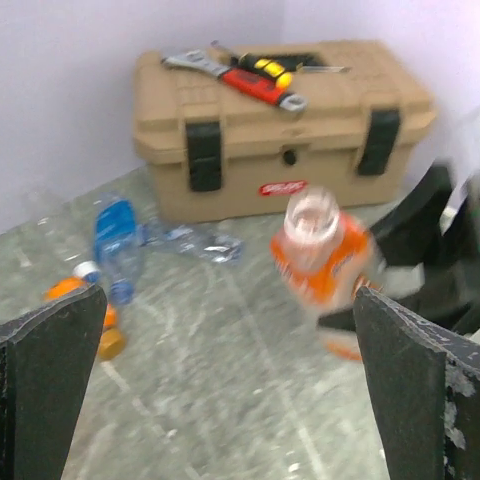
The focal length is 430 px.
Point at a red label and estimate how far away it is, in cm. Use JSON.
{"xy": [269, 190], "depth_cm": 69.5}
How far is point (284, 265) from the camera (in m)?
0.271
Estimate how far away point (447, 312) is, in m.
0.235
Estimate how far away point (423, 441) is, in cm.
9.1
